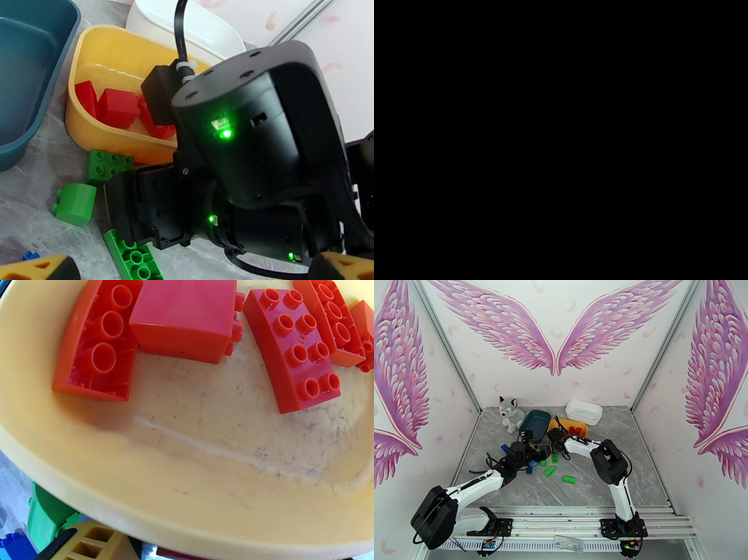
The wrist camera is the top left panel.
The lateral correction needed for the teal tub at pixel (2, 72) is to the left.
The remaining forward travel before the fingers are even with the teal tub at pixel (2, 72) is 0.199 m.
